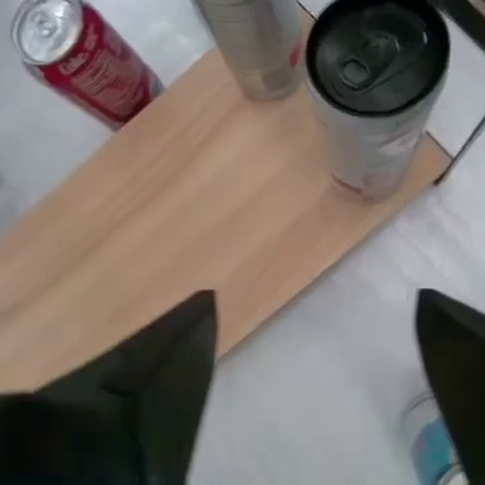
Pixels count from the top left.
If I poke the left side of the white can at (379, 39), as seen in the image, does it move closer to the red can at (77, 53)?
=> No.
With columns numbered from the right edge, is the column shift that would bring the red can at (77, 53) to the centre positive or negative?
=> Negative.
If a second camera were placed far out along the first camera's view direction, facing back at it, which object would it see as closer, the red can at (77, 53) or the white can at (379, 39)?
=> The red can.
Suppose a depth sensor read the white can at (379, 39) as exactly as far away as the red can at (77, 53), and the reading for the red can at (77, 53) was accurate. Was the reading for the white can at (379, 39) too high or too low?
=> Too high.
